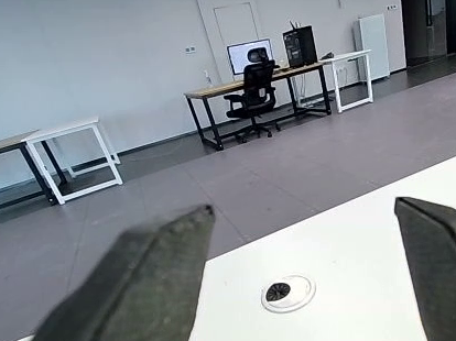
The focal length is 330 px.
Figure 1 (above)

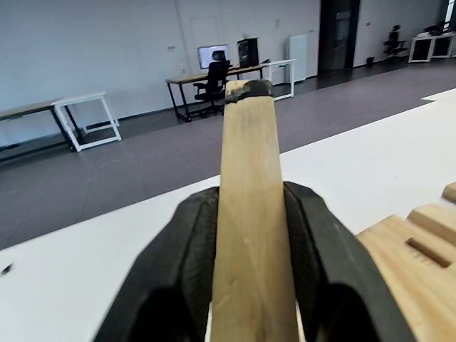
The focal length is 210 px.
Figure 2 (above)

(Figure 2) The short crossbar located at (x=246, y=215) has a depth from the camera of 8.5cm.
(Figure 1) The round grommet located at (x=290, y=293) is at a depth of 35.5cm.
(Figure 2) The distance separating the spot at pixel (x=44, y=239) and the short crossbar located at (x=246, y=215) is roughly 41.7cm.
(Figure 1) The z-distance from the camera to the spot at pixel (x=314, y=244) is 42.6cm.
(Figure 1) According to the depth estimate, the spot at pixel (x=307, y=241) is 43.5cm from the camera.
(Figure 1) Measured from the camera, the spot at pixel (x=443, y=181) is 47.5cm away.
